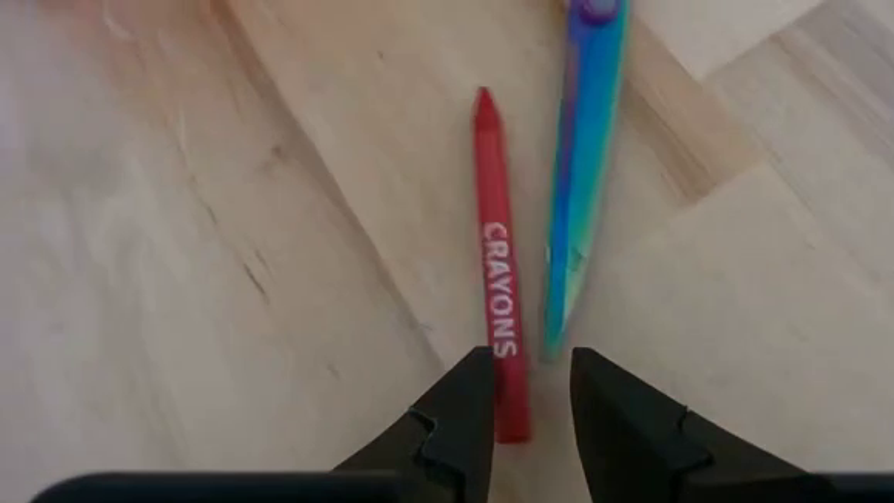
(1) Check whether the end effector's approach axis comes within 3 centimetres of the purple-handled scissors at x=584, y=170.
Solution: no
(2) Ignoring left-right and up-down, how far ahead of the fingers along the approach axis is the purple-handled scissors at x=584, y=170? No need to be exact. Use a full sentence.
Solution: The approach depth from the fingertips to the purple-handled scissors at x=584, y=170 is about 1 inch.
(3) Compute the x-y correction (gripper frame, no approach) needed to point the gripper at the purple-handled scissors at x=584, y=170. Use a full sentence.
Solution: To line the gripper up with the purple-handled scissors at x=584, y=170 in its own frame, it should move 1.2 centimetres to the right and 3.9 centimetres up.
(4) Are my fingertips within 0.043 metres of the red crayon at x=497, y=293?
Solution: yes
